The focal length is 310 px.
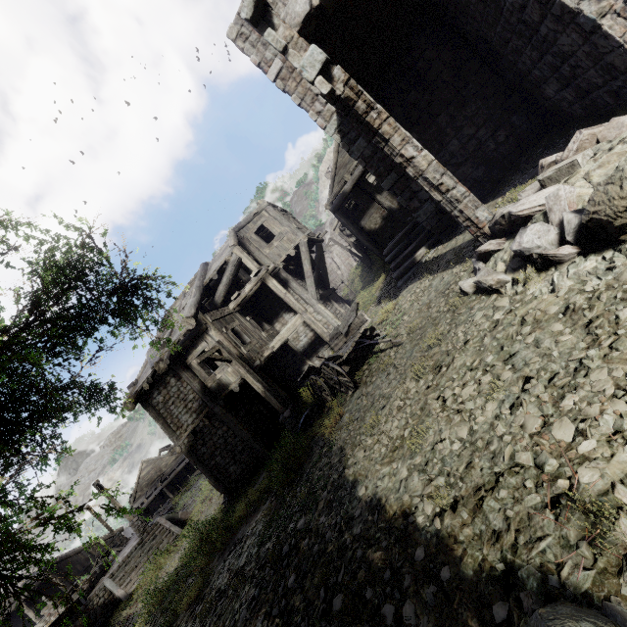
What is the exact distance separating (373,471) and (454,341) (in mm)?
2649

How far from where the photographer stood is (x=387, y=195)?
22094 mm

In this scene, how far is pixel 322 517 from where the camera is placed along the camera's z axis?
5.33 metres

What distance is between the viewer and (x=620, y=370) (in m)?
2.75

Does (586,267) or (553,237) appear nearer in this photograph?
(586,267)

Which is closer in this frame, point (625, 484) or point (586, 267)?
point (625, 484)

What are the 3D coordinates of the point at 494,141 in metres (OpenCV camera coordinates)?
(5.72, -5.44, 9.91)

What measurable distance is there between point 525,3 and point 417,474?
27.2ft

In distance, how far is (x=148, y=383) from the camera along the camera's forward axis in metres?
13.4

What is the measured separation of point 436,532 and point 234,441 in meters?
11.4

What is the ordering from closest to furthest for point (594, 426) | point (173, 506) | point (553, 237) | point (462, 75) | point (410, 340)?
point (594, 426)
point (553, 237)
point (410, 340)
point (462, 75)
point (173, 506)

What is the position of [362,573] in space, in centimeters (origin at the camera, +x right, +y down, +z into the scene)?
(58, 305, 368)

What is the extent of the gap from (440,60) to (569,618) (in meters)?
12.7

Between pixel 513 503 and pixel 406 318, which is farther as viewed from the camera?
pixel 406 318

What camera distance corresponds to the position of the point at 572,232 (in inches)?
158

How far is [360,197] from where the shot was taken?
74.3ft

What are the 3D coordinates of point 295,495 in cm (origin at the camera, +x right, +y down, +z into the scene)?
(-41, 413, 712)

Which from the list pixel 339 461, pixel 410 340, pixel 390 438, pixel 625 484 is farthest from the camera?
pixel 410 340

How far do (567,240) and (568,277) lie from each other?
1.61ft

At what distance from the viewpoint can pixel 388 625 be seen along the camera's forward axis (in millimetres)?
2951

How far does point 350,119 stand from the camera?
646 centimetres

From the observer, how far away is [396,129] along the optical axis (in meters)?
6.55

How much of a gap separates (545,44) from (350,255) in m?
40.0
